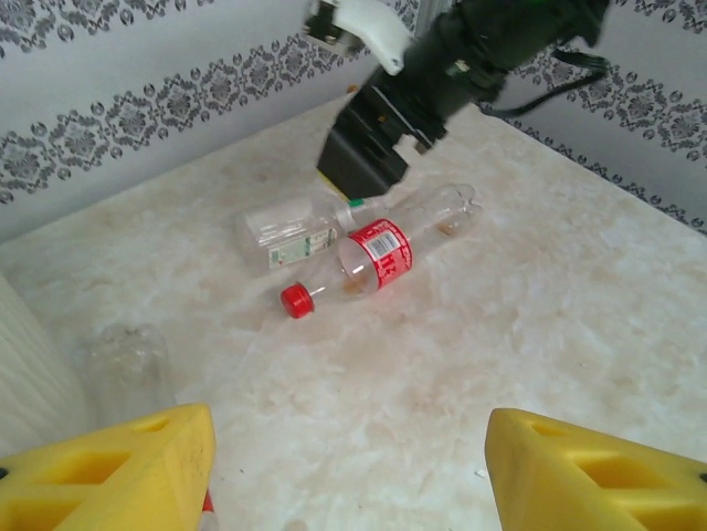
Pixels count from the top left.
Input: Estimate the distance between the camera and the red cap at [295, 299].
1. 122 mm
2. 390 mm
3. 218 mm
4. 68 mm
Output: 2
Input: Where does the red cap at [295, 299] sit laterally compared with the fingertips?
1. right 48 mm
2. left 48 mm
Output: 2
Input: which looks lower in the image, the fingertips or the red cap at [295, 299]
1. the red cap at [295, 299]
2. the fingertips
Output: 2
